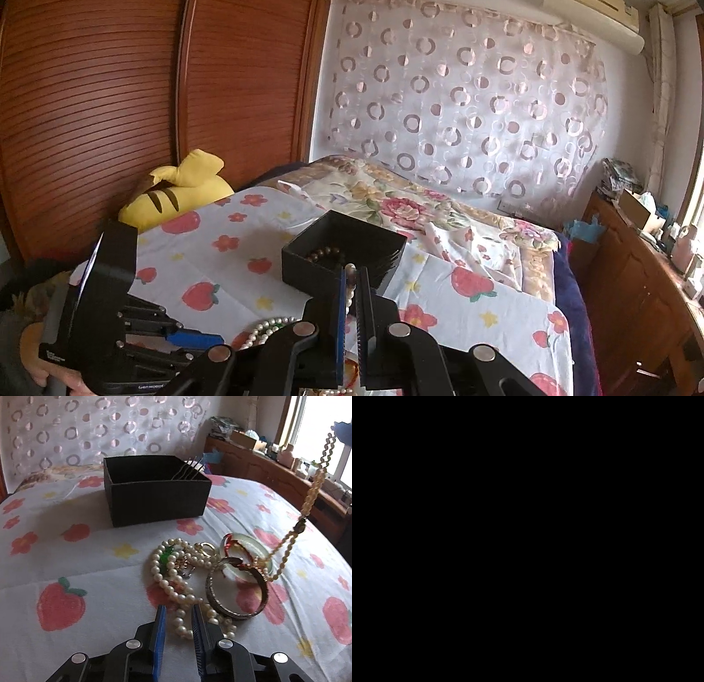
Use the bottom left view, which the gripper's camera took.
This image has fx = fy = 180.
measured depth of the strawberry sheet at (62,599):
13 centimeters
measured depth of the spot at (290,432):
145 centimeters
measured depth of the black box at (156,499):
21 centimeters
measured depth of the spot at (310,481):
118 centimeters
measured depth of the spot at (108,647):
10 centimeters
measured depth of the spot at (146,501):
20 centimeters
